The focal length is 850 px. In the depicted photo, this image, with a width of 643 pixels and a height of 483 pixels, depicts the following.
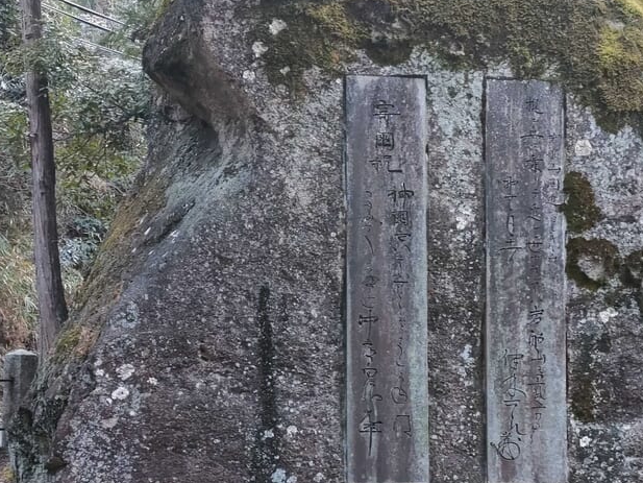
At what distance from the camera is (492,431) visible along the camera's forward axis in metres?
4.38

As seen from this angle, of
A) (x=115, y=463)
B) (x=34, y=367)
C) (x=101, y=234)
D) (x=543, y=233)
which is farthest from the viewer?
(x=101, y=234)

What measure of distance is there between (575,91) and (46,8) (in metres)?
9.98

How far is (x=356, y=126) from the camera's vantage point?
451 cm

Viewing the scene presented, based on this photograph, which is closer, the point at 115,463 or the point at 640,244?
the point at 115,463

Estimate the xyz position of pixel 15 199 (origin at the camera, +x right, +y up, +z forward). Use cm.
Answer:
(-476, 65, 1295)

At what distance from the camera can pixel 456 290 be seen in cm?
451

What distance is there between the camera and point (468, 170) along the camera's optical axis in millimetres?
4644

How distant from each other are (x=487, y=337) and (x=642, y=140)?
1.38m

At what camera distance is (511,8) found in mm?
4833

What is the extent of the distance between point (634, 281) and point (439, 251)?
104 centimetres

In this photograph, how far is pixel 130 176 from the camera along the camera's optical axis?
8.38 m

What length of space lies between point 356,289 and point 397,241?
0.33 meters

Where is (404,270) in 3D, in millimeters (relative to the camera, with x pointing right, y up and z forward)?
(418, -154, 4425)

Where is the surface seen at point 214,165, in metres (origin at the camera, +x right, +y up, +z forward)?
(-0.60, 0.42, 4.74)

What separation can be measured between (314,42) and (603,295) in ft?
6.60

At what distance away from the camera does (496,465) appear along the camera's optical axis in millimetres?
4356

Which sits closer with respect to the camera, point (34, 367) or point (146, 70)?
point (146, 70)

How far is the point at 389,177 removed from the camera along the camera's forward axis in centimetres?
450

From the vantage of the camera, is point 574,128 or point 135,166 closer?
point 574,128

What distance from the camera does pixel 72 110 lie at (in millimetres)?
7179

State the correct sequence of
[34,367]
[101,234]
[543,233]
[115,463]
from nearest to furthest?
[115,463] < [543,233] < [34,367] < [101,234]

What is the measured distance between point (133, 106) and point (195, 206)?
3019mm
